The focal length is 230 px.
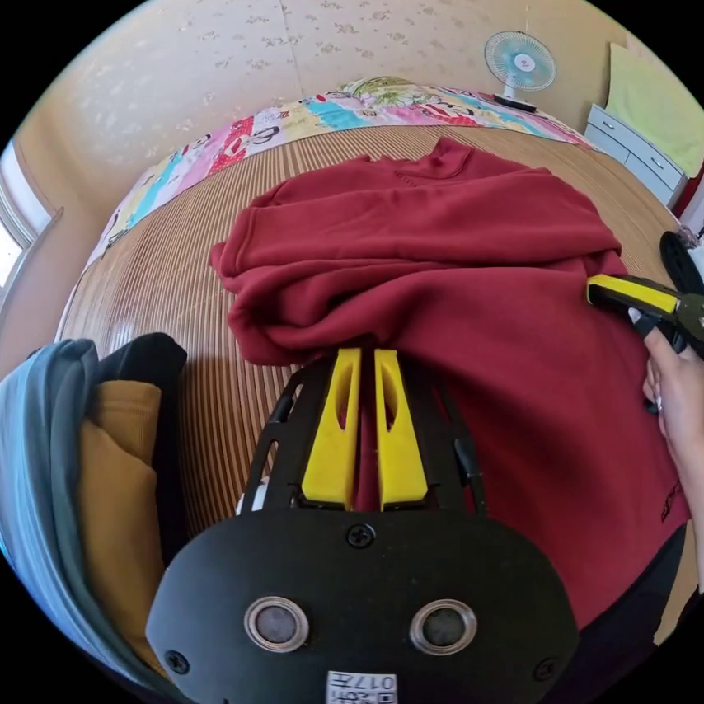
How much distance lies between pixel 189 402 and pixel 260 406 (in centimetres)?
7.6

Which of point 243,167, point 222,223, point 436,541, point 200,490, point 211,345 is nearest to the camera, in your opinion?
point 436,541

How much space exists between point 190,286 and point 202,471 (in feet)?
0.66

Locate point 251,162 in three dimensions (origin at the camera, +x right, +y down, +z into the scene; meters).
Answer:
(-0.221, -0.399, 0.374)

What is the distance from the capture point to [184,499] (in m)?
0.14

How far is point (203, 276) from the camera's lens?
235 mm

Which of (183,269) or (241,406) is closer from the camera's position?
(241,406)

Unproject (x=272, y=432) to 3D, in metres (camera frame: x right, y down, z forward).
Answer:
(-0.029, 0.029, 0.079)

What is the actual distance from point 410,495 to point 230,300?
21.8 centimetres

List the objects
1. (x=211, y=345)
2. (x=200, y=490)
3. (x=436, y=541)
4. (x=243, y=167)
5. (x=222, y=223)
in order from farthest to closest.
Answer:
(x=243, y=167) > (x=222, y=223) > (x=211, y=345) > (x=200, y=490) > (x=436, y=541)

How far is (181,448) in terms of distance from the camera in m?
0.16

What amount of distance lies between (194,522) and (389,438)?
0.602 feet

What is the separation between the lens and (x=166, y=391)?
0.512 ft

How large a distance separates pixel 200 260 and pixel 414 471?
320 mm

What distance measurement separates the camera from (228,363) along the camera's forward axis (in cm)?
18.0

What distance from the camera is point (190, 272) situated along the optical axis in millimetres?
243

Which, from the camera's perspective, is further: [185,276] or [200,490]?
[185,276]

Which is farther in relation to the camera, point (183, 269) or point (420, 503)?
point (183, 269)

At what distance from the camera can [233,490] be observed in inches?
5.46

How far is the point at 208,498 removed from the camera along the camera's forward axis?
0.454 feet

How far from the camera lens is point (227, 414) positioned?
0.533 feet

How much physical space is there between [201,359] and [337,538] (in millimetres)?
198

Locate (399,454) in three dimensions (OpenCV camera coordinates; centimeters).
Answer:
(1.5, 3.3, 7.0)
